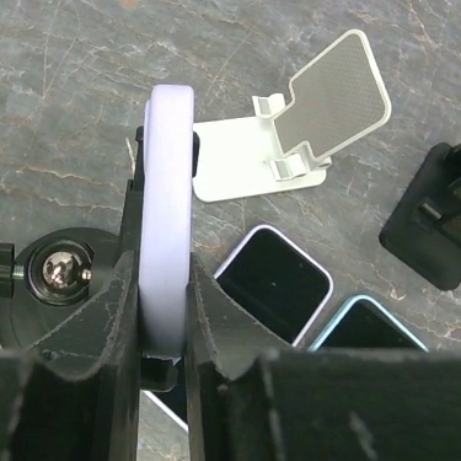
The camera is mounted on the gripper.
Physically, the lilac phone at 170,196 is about 3 inches in length.
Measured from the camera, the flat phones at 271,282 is 14 inches away.
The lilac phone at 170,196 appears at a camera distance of 5 inches.
